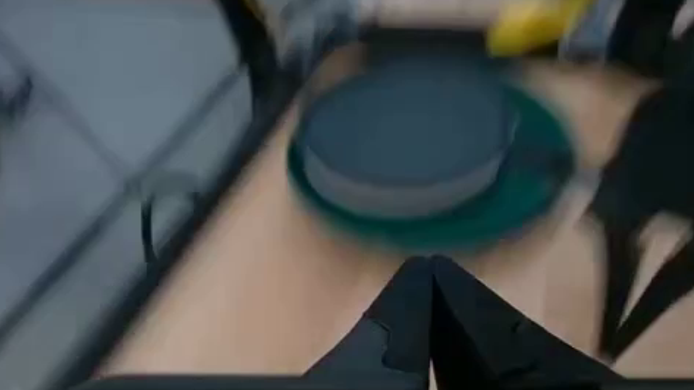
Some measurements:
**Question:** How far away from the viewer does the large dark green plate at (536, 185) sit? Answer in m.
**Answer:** 0.379m

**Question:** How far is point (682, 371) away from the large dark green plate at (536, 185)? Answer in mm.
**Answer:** 165mm

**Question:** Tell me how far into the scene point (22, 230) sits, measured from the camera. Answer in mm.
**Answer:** 1951mm

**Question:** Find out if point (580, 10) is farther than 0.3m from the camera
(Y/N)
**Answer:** Y

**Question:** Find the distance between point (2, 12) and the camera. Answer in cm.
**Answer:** 362.3cm

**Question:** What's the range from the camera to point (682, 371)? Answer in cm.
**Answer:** 28.9cm

